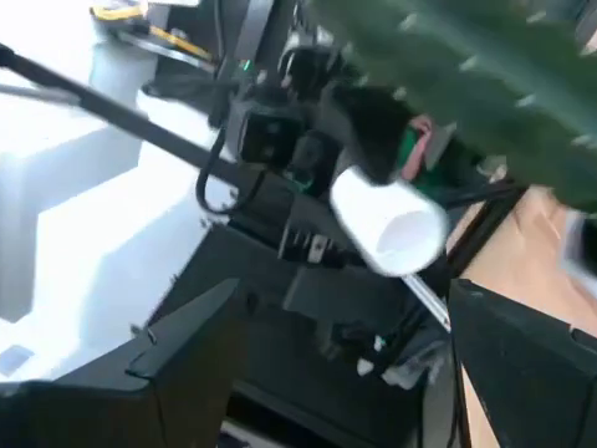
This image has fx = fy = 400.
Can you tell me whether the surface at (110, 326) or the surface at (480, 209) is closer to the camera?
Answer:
Pretty sure it's the surface at (480, 209).
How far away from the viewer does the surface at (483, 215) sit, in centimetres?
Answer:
I'd estimate 74 cm.
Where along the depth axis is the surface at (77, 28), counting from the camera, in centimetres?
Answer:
Approximately 269 cm.
